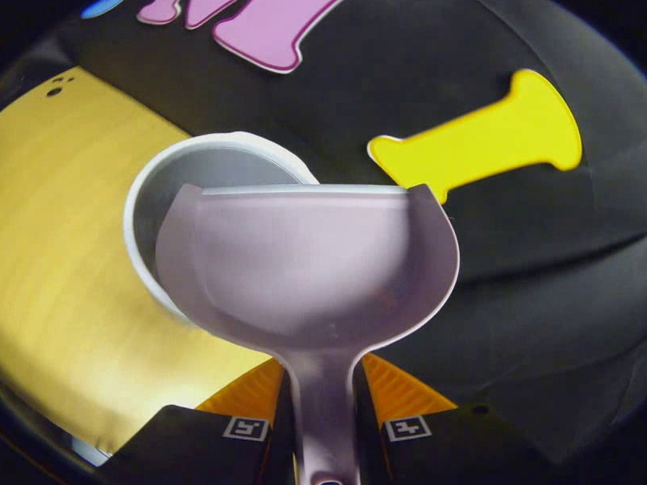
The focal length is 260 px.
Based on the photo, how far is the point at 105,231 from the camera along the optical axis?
366mm

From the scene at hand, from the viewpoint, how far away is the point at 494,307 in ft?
1.626

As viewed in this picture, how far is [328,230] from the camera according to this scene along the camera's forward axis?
0.168m

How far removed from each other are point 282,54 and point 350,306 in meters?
0.364

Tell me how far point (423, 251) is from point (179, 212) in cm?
16.9

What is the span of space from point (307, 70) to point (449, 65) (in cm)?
20.1

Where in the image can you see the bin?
(212, 170)

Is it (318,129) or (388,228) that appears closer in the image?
(388,228)

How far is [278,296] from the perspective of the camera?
0.156 m

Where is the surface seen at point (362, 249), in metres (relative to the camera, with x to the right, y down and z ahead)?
(0.026, 0.005, 0.167)

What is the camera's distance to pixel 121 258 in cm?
37.2

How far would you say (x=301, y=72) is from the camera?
0.971ft

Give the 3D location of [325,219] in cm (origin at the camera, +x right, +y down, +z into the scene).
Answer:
(0.2, -1.7, 16.9)

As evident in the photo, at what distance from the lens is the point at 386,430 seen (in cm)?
6.0

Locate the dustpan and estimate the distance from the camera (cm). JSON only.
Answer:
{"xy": [308, 270], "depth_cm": 16.3}

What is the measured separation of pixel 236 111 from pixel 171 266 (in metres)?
0.407

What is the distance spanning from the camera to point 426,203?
17.0 centimetres

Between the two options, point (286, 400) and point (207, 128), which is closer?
point (286, 400)

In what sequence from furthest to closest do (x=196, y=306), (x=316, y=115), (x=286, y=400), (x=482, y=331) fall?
(x=482, y=331) > (x=316, y=115) > (x=196, y=306) > (x=286, y=400)
